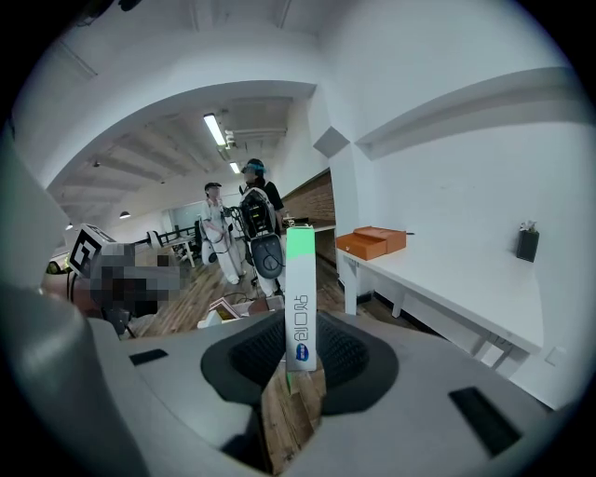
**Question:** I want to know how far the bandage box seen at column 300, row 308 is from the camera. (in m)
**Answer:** 0.10

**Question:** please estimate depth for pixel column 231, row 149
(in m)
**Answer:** 3.42

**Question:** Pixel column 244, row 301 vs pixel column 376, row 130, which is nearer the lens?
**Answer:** pixel column 376, row 130

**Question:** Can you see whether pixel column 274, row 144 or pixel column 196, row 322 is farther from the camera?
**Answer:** pixel column 274, row 144

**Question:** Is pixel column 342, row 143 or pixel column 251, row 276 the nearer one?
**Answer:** pixel column 342, row 143

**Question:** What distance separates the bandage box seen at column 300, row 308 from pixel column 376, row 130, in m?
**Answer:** 1.27

